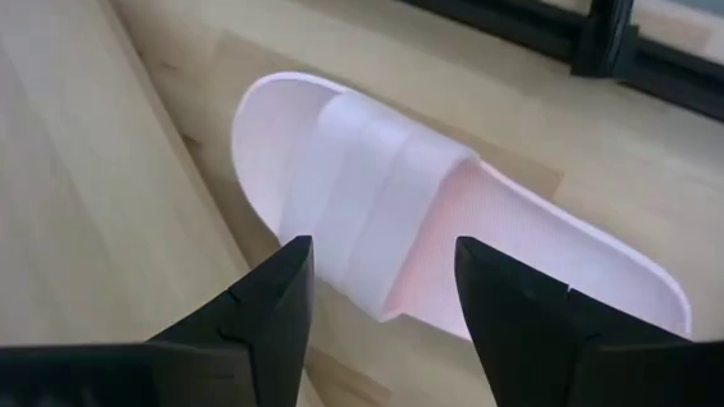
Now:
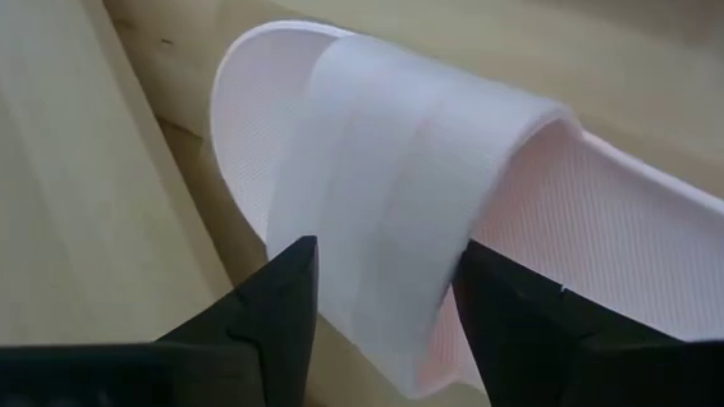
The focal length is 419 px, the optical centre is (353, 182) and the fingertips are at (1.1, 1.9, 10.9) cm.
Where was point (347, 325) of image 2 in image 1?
[339, 282]
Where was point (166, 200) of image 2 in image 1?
[196, 195]
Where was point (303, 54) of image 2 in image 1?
[306, 100]
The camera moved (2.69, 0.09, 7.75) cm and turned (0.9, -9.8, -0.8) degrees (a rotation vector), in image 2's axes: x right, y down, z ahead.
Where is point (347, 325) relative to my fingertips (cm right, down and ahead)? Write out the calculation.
Same point in image 1: (339, 282)
Lens distortion: small
With the camera's turn undone = (339, 282) rotated by (-0.9, 9.8, 0.8) degrees = (410, 290)
Shift in x = 410 - 347 = 63 px
Pixels from centre = 410 - 353 = 57 px
Depth = (focal length * move right - pixels from centre * move ahead) / shift = (419 * 2.69 - 57 * 7.75) / 63 = (1127.11 - 441.75) / 63 = 685.36 / 63 = 10.9 cm
Right of the camera = (x - centre x) * depth / focal length = (347 - 353) * 10.9 / 419 = -0.2 cm
Down from the camera = (y - centre y) * depth / focal length = (325 - 182) * 10.9 / 419 = 3.7 cm
From the fingertips = (right, down, depth) - fingertips = (-0.2, 3.7, 10.9) - (1.1, 1.9, 10.9) = (-1.3, 1.8, 0.0) cm
If I closed now, would that point be between the fingertips? maybe
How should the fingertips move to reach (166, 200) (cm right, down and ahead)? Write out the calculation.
Same point in image 1: (196, 195)
Lens distortion: small
With the camera's turn undone = (196, 195) rotated by (-0.9, 9.8, 0.8) degrees = (273, 199)
Shift in x = 273 - 166 = 107 px
Pixels from centre = 273 - 353 = -80 px
Depth = (focal length * move right - pixels from centre * move ahead) / shift = (419 * 2.69 - (-80) * 7.75) / 107 = (1127.11 - (-620)) / 107 = 1747.11 / 107 = 16.3 cm
Right of the camera = (x - centre x) * depth / focal length = (166 - 353) * 16.3 / 419 = -7.3 cm
Down from the camera = (y - centre y) * depth / focal length = (200 - 182) * 16.3 / 419 = 0.7 cm
From the fingertips = (right, down, depth) - fingertips = (-7.3, 0.7, 16.3) - (1.1, 1.9, 10.9) = (-8.4, -1.2, 5.4) cm
If I closed now, would that point be between the fingertips? no
